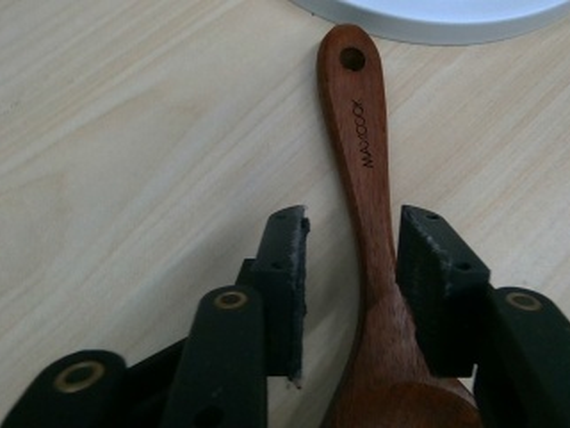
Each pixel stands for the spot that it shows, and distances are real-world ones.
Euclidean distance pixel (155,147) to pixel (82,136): 1 inch
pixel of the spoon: (360,134)
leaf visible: No
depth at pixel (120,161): 6 inches
